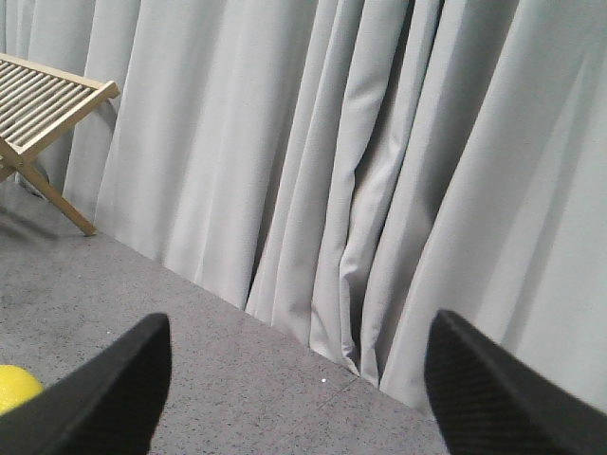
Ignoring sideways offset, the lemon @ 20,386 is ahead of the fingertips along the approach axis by 169 mm.
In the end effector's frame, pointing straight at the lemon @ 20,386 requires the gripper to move down.
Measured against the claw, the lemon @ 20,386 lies left.
